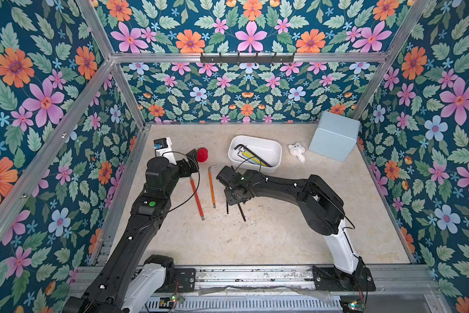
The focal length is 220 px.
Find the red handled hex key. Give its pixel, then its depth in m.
(196, 194), 0.954 m
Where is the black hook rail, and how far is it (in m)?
(219, 58), 0.939 m
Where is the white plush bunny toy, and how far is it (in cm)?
(296, 150), 106.3 cm
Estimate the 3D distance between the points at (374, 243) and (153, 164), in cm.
85.3
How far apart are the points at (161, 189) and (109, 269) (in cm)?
19.8
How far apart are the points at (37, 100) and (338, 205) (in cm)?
87.9
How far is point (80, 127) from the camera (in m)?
0.80
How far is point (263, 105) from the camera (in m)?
1.18
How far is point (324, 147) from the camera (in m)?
0.98
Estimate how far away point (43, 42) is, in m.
0.65
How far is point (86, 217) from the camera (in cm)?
83.8
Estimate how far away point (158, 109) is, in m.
1.19
